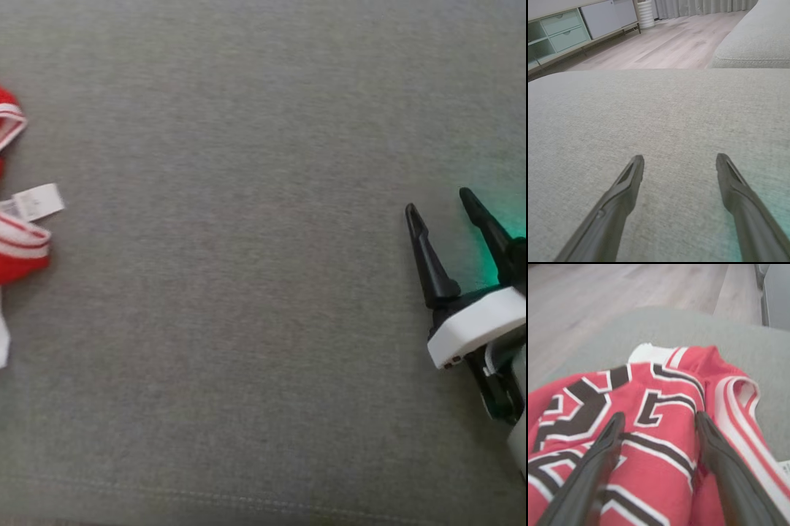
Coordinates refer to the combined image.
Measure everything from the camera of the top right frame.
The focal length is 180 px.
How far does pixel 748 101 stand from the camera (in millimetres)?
162

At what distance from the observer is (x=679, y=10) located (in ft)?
11.09

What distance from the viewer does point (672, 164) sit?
123mm

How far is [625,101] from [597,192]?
0.13m

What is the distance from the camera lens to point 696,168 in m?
0.12

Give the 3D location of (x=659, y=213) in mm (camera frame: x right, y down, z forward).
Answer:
(0, 46, 97)

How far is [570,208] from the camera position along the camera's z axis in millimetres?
117

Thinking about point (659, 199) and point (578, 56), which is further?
point (578, 56)

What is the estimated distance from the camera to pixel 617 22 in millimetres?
2432

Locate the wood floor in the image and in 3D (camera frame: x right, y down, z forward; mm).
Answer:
(670,47), at (116, -833, 1868)

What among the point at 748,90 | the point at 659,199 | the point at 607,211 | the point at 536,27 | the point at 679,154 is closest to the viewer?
the point at 607,211

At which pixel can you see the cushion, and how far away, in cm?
[677, 109], 17.9 cm

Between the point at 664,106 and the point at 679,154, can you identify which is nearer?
the point at 679,154

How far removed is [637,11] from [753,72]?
2996mm

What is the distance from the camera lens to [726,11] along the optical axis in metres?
3.00

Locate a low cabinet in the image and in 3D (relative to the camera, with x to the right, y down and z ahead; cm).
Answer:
(535, 40), at (-112.4, -82.4, 178.3)

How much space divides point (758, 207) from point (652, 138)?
99mm

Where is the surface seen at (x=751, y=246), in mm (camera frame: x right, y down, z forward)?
(32, 41, 56)

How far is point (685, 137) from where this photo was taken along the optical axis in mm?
142

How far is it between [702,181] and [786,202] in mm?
46
